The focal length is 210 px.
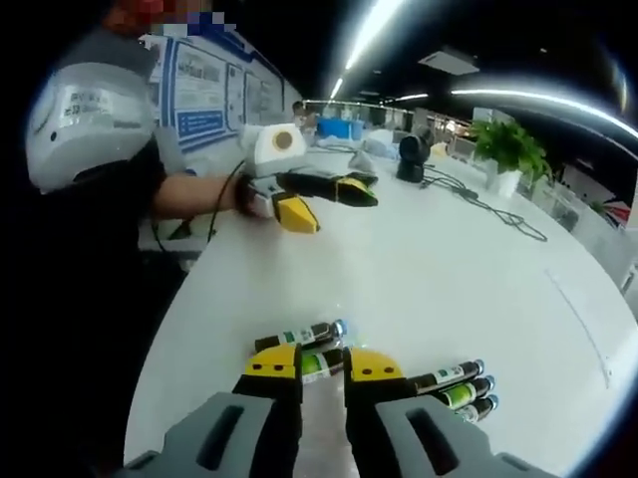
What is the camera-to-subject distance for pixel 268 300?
0.195 metres

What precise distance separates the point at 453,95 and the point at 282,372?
6653 millimetres

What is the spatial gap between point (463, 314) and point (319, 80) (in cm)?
662.1

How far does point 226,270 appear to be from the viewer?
22.5cm

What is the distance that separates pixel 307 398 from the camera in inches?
4.69

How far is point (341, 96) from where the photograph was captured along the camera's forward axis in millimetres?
4986

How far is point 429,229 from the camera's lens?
1.100 ft

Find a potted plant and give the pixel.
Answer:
(506, 149)

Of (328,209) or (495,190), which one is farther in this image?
(495,190)

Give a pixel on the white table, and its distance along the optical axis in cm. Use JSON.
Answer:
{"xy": [439, 269], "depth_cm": 24.6}

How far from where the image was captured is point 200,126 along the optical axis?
174.8 cm

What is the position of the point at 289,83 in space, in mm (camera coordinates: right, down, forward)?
(-1131, -4641, 4620)

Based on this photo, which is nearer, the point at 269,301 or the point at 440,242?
the point at 269,301

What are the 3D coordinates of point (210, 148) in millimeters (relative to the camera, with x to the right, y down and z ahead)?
(-1432, -1177, 2069)

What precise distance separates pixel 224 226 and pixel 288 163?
0.143 metres

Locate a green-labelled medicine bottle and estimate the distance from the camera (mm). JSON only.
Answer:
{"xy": [319, 359], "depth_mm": 129}

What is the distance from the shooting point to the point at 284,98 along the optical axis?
15.063 feet

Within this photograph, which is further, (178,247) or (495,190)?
(495,190)

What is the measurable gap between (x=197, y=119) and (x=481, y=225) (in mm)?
2547

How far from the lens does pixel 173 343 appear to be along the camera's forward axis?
0.137 m
